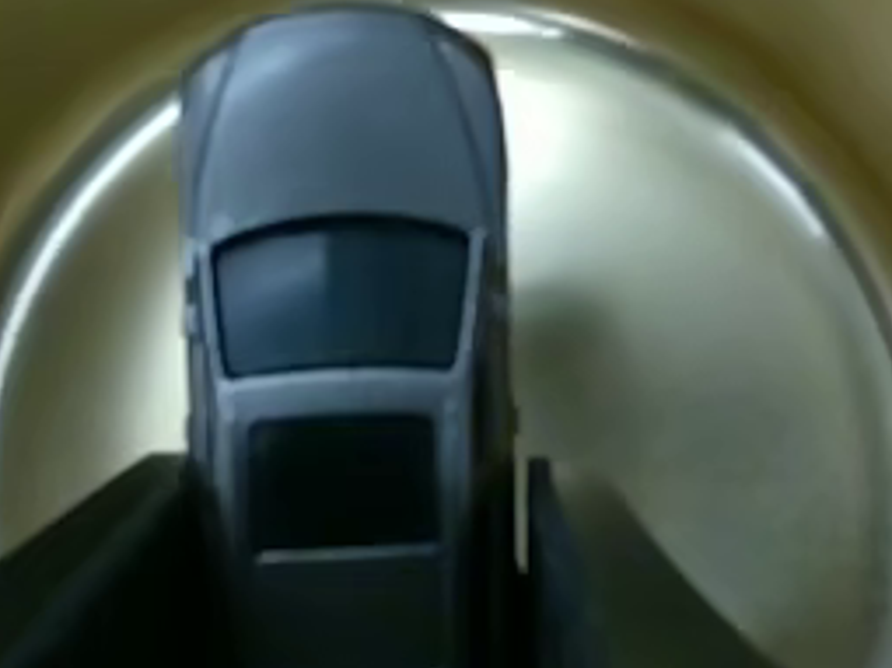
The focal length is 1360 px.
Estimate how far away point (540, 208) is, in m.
0.163
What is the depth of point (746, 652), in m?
0.079
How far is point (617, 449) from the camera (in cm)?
15.8
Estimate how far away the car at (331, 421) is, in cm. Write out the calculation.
True size: about 2.5 cm
Edge pixels: (191, 425), (513, 417)
Size in the image = sqrt((513 - 191)^2 + (425 - 417)^2) = 322 px
Depth = focal length * true size / size in the image = 1360 * 2.5 / 322 = 10.6 cm
